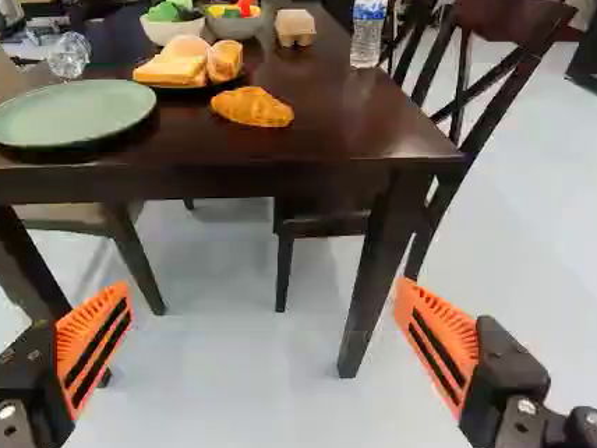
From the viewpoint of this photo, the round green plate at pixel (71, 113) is 50.7 cm away.
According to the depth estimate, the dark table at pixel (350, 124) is 52.8 cm from the camera.
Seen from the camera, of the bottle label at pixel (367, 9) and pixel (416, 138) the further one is the bottle label at pixel (367, 9).
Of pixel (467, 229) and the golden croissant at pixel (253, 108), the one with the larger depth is pixel (467, 229).
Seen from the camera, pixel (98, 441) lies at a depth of 77.3 cm.
